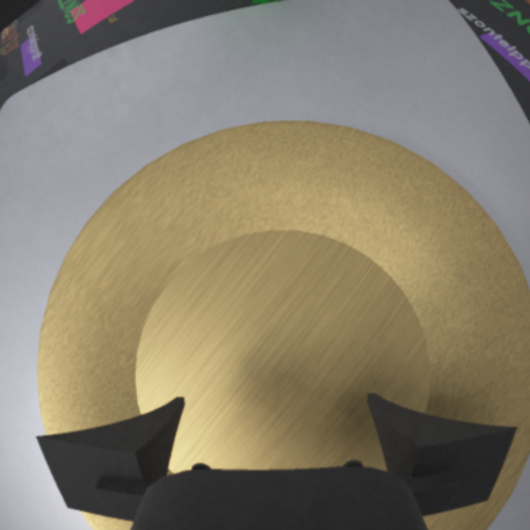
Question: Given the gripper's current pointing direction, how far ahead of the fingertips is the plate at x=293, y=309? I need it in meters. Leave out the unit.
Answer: 0.038

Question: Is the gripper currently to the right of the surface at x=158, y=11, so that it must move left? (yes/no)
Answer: Yes

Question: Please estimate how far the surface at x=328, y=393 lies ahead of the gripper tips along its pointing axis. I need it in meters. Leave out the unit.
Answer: 0.020

